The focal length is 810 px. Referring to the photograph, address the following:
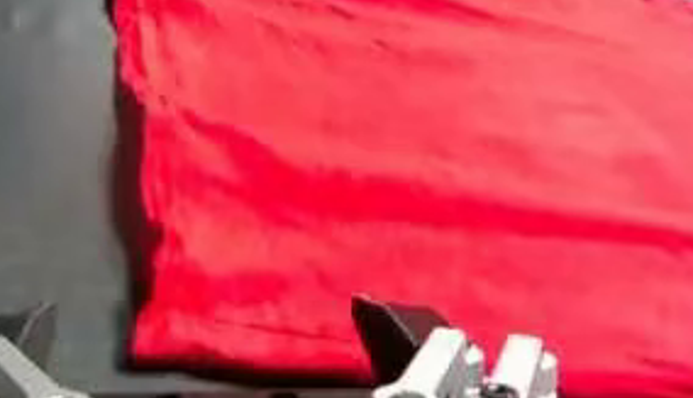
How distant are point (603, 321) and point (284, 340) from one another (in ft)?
0.459

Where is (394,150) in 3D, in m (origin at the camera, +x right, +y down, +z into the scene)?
(0.020, -0.023, 0.374)

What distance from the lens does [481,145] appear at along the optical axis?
0.410 meters

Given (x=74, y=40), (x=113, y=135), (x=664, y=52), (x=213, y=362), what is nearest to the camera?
(x=213, y=362)

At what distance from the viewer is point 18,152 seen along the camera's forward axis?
280mm

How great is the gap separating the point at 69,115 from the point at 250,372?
0.132 metres

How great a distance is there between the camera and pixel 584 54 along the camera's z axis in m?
0.543

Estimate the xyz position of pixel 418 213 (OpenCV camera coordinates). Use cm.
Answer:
(2.8, 0.5, 34.4)

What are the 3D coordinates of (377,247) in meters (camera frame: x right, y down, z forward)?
(0.010, 0.018, 0.316)

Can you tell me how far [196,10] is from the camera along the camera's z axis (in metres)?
0.396

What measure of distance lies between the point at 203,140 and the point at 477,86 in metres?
0.191

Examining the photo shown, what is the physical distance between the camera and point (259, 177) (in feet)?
1.047

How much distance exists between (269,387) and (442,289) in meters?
0.089

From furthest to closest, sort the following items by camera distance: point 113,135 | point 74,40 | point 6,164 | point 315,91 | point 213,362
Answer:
point 315,91
point 74,40
point 113,135
point 6,164
point 213,362

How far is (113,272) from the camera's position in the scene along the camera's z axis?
25.7cm

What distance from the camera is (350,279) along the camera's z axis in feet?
0.971

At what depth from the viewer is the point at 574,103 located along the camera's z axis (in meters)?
0.486

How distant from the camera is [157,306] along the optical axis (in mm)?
246

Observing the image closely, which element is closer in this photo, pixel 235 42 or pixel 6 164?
pixel 6 164

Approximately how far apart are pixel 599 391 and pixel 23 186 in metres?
0.209

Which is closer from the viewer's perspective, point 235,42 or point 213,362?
point 213,362

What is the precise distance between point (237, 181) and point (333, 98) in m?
0.099

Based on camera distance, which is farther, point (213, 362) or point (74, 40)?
point (74, 40)
